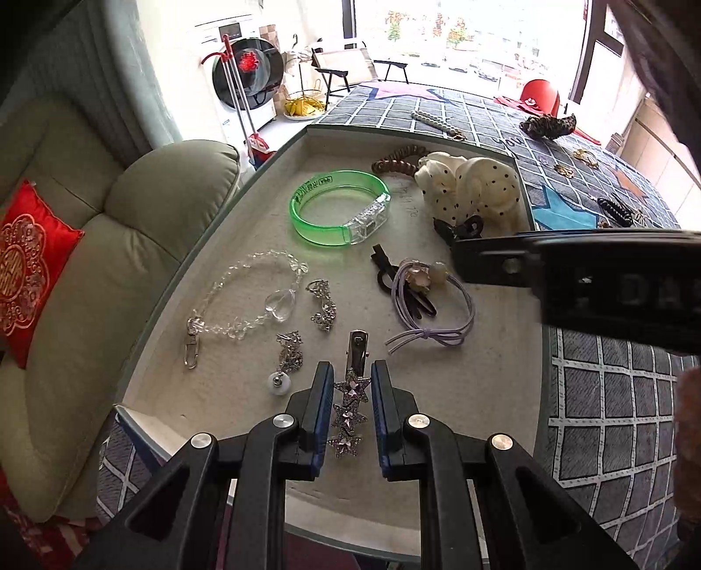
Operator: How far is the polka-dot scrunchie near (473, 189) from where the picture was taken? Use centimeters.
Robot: 16.0 cm.
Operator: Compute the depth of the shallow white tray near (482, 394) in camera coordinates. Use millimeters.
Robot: 128 mm.
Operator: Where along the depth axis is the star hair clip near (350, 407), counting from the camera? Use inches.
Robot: 4.8 in.
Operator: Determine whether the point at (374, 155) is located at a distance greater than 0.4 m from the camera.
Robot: No.
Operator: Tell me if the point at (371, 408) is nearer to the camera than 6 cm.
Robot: No.
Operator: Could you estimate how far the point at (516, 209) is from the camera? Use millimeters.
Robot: 165 mm.
